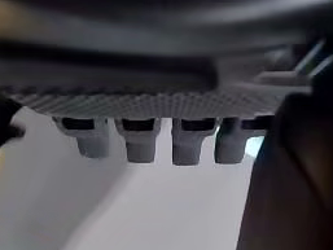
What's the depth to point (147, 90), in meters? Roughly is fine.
0.07 m
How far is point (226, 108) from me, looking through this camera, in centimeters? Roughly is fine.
8 cm
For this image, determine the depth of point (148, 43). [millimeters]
59 mm
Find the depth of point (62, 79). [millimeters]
70 mm
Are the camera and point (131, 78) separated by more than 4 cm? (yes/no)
yes
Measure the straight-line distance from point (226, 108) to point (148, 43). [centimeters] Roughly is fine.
3 cm
